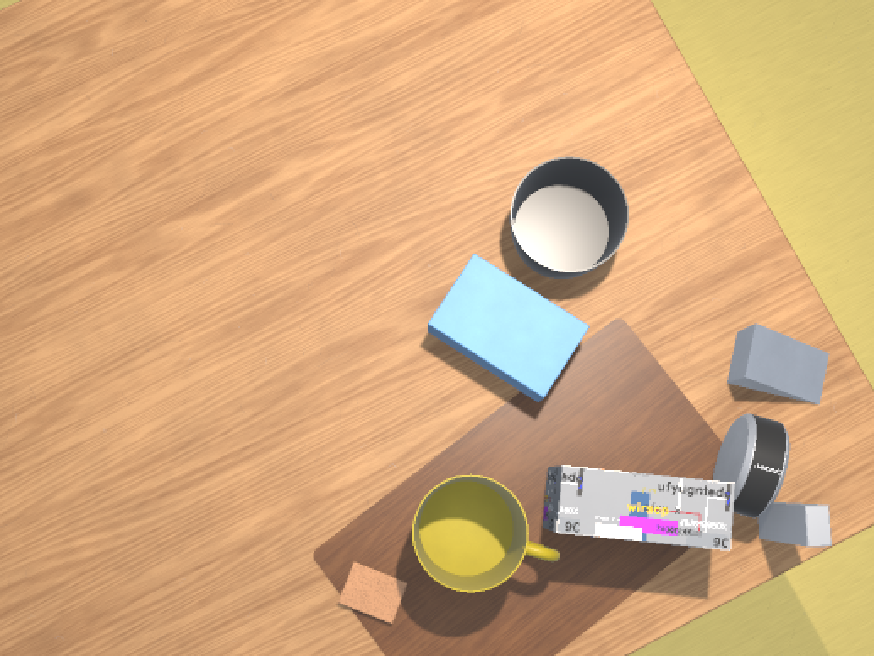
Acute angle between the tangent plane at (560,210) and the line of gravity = 90 deg
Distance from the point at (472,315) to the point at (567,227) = 13.5 centimetres
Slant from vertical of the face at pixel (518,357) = 90 deg
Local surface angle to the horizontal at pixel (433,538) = 1 deg
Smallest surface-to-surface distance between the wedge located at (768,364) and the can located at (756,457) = 2.9 centimetres
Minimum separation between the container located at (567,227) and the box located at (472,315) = 2.1 centimetres
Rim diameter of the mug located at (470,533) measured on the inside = 9.0 centimetres
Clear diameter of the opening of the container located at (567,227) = 10.0 centimetres
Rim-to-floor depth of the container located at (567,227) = 5.5 centimetres
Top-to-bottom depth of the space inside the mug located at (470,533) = 8.4 centimetres
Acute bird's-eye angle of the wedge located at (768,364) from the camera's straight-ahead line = 80 deg
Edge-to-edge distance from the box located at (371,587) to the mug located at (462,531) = 2.8 centimetres
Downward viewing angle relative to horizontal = 81 deg
